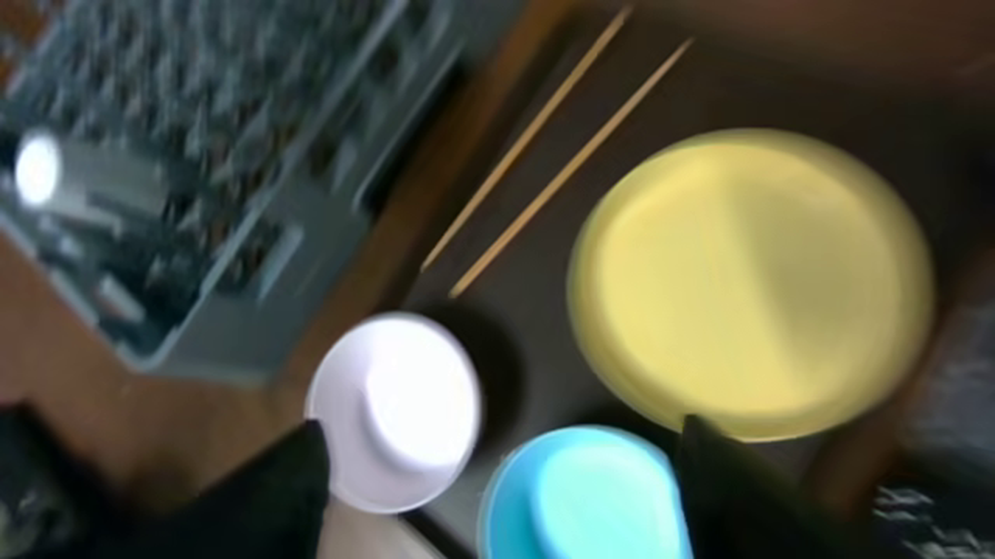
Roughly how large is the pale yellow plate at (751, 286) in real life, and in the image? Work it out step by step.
True span ≈ 19.6 cm
Edges: (728, 431), (776, 131)
Span in the image = √((776 − 728)² + (431 − 131)²) = 304 px
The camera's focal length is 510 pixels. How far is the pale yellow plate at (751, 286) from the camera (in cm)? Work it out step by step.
Distance from the camera = focal length × true span / span in the image = 510 × 19.6 / 304 = 32.9 cm
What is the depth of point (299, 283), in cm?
37.7
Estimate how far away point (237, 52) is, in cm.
48.0
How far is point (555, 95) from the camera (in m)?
0.39
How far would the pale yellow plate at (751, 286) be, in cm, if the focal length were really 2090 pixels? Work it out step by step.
Distance from the camera = focal length × true span / span in the image = 2090 × 19.6 / 304 = 134.8 cm
